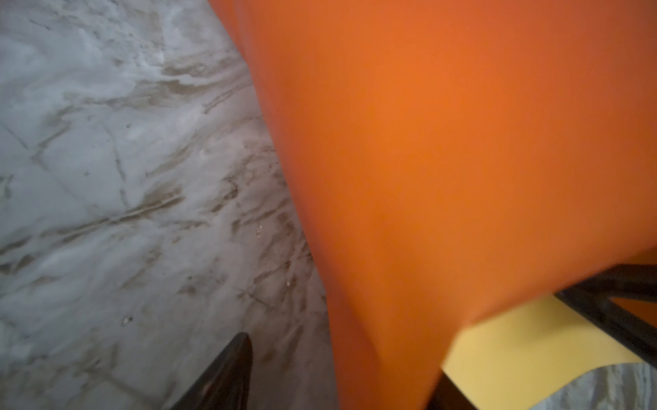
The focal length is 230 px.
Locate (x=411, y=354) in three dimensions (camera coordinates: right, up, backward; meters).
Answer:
(0.032, -0.048, -0.084)

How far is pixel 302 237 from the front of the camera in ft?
0.378

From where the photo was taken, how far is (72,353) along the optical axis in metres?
0.091

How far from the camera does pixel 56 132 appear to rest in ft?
0.370

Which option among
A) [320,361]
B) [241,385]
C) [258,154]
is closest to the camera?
[241,385]

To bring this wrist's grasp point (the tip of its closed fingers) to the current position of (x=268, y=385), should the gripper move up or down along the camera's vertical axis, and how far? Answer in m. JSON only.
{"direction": "down", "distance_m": 0.017}

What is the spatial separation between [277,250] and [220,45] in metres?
0.122

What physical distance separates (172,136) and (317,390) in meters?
0.135

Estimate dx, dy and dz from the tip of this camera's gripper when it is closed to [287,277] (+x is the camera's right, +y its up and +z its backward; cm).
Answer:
(-1.8, 2.2, -1.4)

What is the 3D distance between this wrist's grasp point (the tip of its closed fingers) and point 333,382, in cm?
2.0

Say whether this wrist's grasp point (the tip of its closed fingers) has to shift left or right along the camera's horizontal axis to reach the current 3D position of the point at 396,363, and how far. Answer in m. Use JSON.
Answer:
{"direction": "right", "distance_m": 0.026}

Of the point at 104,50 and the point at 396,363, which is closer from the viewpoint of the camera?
the point at 396,363

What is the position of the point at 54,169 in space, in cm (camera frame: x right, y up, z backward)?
(-12.7, 2.0, -10.8)

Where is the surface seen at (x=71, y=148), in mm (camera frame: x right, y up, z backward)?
(-123, 30, -112)

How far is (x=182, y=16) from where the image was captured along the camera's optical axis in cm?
14.1

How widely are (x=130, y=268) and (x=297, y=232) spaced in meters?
0.075

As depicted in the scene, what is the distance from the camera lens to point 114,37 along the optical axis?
0.428 feet

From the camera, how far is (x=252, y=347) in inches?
3.93

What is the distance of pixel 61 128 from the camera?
0.113 meters

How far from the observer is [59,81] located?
0.119 meters

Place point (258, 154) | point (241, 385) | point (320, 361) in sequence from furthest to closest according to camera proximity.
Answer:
1. point (258, 154)
2. point (320, 361)
3. point (241, 385)

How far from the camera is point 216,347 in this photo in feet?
0.322

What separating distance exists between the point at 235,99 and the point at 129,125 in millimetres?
55

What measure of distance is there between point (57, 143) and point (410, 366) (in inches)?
7.05

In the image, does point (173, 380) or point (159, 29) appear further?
point (159, 29)

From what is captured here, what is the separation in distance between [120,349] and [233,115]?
113 millimetres
